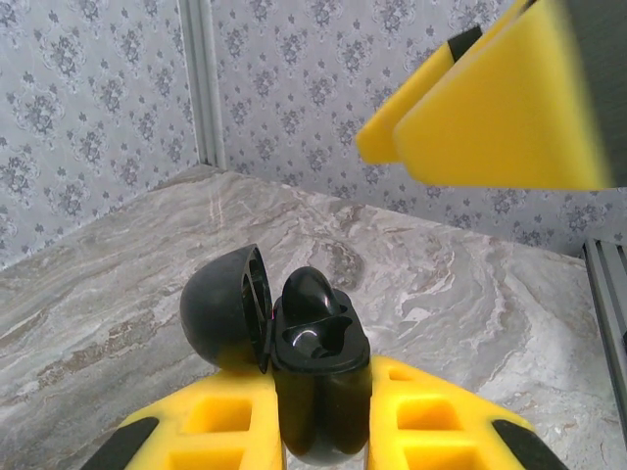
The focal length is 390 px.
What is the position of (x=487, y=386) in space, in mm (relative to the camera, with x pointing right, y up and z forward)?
(168, -149, 378)

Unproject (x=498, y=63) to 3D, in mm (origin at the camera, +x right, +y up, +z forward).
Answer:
(33, 31, 69)

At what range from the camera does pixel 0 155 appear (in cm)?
48.0

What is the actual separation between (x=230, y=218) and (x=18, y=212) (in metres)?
0.286

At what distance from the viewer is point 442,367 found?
39.5 cm

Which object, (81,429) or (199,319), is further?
(81,429)

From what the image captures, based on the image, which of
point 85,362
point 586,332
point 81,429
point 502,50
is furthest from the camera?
point 586,332

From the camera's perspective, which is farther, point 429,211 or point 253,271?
point 429,211

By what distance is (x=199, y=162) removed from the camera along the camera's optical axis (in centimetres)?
83.3

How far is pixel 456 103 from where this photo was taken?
7.7 centimetres

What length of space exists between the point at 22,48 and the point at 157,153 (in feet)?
0.872

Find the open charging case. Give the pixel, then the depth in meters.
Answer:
(318,367), 0.068 meters

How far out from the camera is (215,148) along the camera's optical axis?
828mm

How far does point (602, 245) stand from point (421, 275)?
1.061 ft

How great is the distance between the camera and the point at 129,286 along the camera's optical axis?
476mm

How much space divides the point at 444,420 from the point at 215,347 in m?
0.042

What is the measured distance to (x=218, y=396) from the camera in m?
0.066

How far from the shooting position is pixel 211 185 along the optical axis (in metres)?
0.714
